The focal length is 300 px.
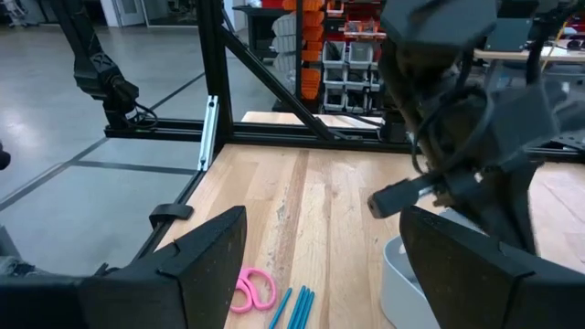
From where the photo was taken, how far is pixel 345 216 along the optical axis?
448mm

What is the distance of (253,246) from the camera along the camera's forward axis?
39.6 centimetres

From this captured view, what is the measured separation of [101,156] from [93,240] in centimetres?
101.7

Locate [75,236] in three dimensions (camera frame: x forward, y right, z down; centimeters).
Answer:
(159.5, -119.5, 37.9)

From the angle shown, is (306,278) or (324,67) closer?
(306,278)

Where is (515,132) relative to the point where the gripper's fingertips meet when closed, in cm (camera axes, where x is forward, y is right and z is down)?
(6.7, 12.3, -3.9)

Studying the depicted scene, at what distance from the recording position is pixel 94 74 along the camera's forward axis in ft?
1.889

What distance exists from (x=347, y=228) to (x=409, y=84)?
0.239 m

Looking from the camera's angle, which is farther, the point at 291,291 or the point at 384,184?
the point at 384,184

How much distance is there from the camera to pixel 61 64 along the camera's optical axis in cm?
469.8

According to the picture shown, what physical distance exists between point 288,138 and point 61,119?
332.1cm

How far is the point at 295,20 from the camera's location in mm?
2416

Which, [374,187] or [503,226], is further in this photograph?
[374,187]

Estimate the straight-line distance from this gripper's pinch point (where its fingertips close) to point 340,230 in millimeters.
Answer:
325

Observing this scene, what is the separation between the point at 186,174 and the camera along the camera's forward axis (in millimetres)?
2106

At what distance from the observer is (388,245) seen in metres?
0.289

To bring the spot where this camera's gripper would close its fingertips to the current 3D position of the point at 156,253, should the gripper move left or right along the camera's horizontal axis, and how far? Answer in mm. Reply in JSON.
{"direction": "left", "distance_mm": 42}

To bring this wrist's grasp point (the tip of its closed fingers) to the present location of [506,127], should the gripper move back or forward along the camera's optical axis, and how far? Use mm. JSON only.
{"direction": "forward", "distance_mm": 67}

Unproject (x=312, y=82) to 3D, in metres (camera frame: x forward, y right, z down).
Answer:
(2.595, 0.153, -0.737)

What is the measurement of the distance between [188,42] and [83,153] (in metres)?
3.742

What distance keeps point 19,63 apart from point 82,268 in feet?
17.057

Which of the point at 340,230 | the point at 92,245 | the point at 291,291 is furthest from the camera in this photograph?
the point at 92,245

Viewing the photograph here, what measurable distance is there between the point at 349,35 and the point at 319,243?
6.426 ft

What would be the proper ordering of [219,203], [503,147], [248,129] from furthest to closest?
1. [248,129]
2. [219,203]
3. [503,147]

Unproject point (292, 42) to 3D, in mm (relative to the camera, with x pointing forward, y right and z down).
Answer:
(2504, -15, -1054)

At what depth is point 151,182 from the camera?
203.1cm

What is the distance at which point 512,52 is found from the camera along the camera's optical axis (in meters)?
1.834
